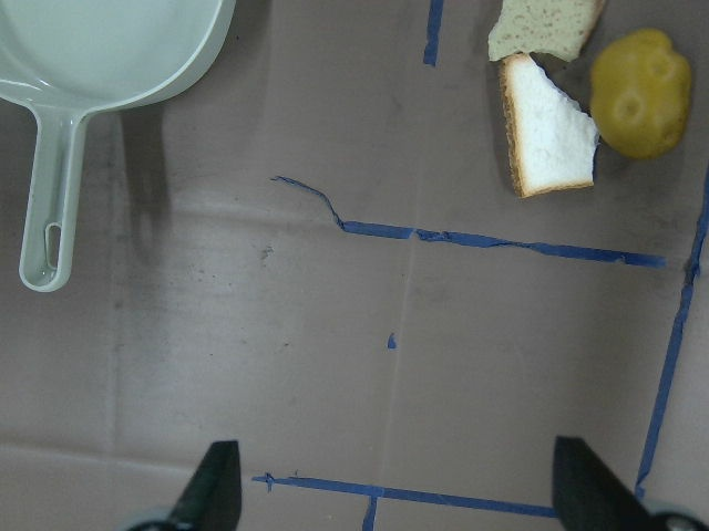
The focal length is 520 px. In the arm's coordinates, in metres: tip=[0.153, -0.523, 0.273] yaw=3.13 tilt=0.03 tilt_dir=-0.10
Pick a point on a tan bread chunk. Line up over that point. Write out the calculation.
Tan bread chunk: at (543, 29)
Spot straight below the gripper: (382, 296)
Error right in the picture ≈ 0.126 m
Error up in the picture ≈ 0.207 m
Picture right, in the arm's axes = (cos(yaw), sin(yaw)) = (cos(3.13), sin(3.13)) = (-1.000, 0.012)
Picture up, in the arm's axes = (-sin(yaw), cos(yaw)) = (-0.012, -1.000)
Move = error right * picture right + error up * picture up = 0.126 * (-1.000, 0.012) + 0.207 * (-0.012, -1.000) = (-0.128, -0.205) m
New position = tip + move = (0.153, -0.523) + (-0.128, -0.205) = (0.025, -0.728) m
Length of the move = sqrt((-0.128)^2 + (-0.205)^2) = 0.242 m
Lined up to begin with (within 0.02 m)? 0.242 >= 0.02, so no
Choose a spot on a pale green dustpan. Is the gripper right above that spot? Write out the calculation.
Pale green dustpan: at (100, 44)
Spot straight below the gripper: (382, 296)
Error right in the picture ≈ -0.222 m
Error up in the picture ≈ 0.211 m
Picture right, in the arm's axes = (cos(yaw), sin(yaw)) = (cos(3.13), sin(3.13)) = (-1.000, 0.012)
Picture up, in the arm's axes = (-sin(yaw), cos(yaw)) = (-0.012, -1.000)
Move = error right * picture right + error up * picture up = -0.222 * (-1.000, 0.012) + 0.211 * (-0.012, -1.000) = (0.219, -0.214) m
New position = tip + move = (0.153, -0.523) + (0.219, -0.214) = (0.372, -0.737) m
Length of the move = sqrt(0.219^2 + (-0.214)^2) = 0.306 m
Lined up (within 0.02 m)? 0.306 >= 0.02, so no
